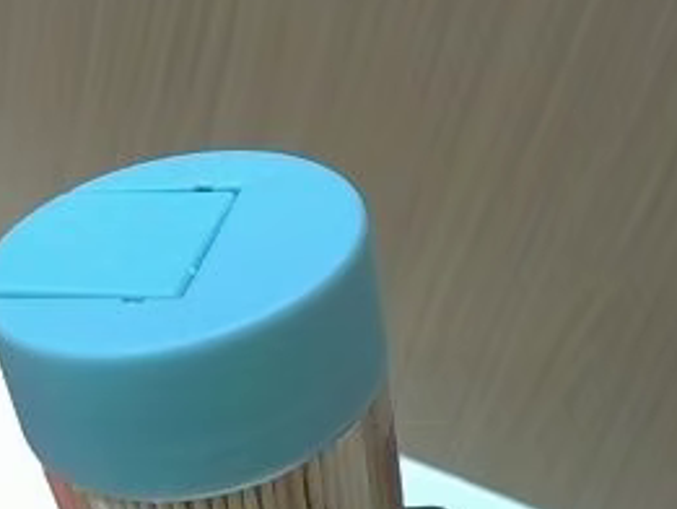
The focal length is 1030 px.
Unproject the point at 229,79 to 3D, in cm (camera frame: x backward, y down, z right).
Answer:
(-44.5, -7.7, -4.8)

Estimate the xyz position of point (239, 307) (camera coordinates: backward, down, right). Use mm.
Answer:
(-104, 5, -10)

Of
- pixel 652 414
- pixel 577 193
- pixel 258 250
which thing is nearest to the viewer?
pixel 258 250

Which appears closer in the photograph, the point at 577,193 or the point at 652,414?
the point at 577,193

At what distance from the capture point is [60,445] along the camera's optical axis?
0.109 metres

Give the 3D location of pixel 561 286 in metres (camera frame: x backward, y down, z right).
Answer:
(-0.453, 0.014, 0.095)

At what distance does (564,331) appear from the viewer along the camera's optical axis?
46.2 cm

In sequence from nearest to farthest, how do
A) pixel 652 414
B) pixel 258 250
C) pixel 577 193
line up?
pixel 258 250, pixel 577 193, pixel 652 414

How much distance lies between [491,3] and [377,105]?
0.206 ft

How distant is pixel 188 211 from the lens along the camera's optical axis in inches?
4.84

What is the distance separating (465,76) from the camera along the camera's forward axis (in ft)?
1.384

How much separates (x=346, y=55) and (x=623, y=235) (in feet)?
0.449

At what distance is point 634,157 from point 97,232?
0.336 m

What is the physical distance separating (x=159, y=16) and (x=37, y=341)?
0.358m

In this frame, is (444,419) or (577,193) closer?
(577,193)

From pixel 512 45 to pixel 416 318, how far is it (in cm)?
13.3

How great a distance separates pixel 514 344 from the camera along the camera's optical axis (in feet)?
1.544

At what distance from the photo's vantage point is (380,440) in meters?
0.125

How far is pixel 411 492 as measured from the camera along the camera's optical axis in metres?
0.356

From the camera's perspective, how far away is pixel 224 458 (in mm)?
107

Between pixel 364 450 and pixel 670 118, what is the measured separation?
12.80 inches

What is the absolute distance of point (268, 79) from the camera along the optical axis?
17.37 inches
